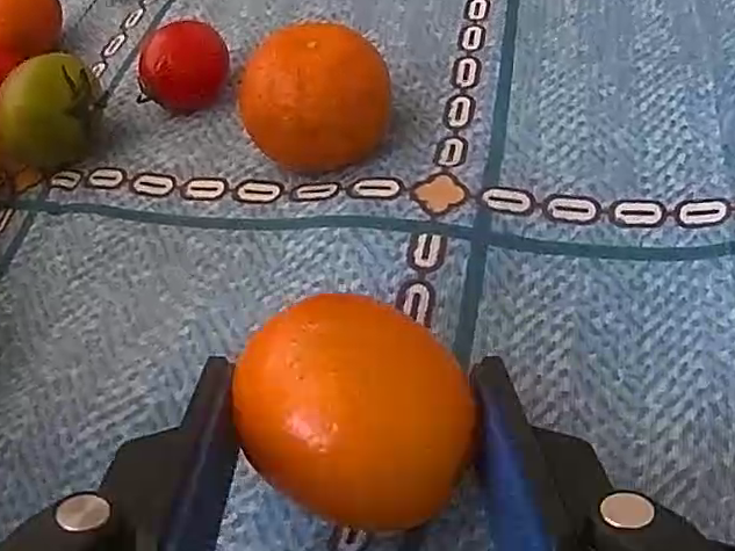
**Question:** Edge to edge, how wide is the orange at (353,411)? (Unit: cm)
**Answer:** 3.9 centimetres

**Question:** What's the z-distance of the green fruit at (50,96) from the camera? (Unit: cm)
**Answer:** 19.0 centimetres

